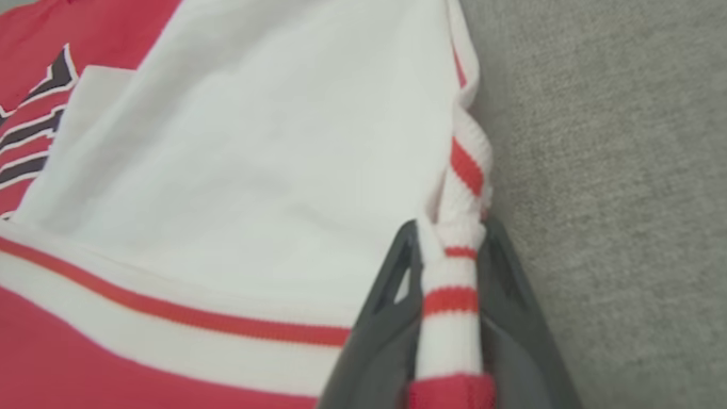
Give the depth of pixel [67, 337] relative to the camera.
Approximately 5.4 in.
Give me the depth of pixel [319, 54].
Approximately 5.0 in.
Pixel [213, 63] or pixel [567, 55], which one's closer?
Pixel [567, 55].
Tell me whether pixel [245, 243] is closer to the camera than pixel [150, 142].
Yes.
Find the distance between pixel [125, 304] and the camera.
Approximately 5.2 in.
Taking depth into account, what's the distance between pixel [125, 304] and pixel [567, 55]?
Approximately 4.5 in.
